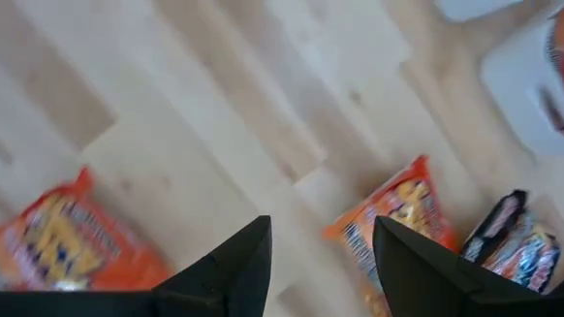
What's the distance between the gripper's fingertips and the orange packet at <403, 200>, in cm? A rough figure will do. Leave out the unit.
20
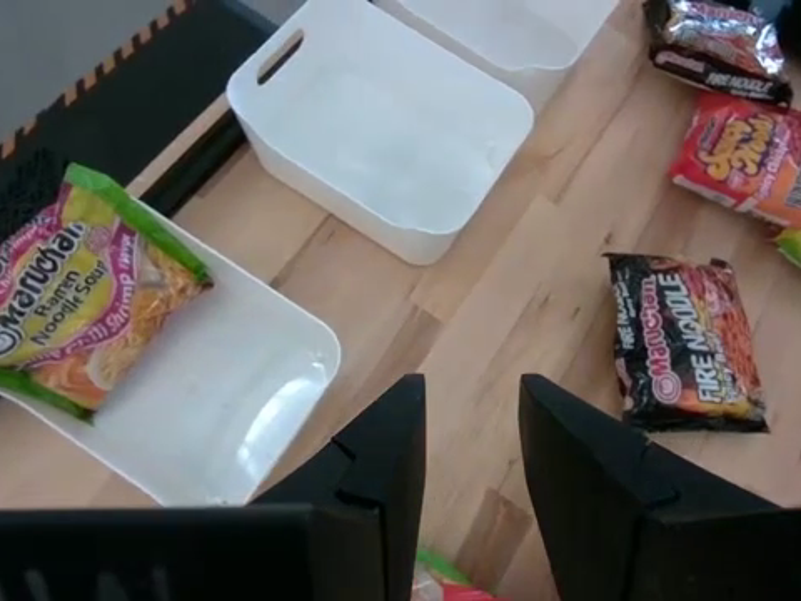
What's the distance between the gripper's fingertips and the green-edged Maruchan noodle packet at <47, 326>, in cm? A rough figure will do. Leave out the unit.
30
